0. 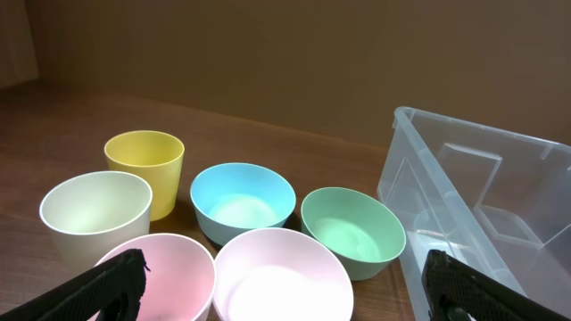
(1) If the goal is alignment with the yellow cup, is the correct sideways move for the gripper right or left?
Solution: Left.
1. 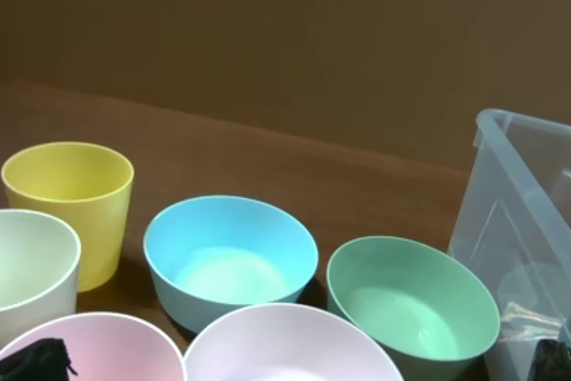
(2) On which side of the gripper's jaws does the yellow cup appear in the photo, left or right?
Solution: Left.
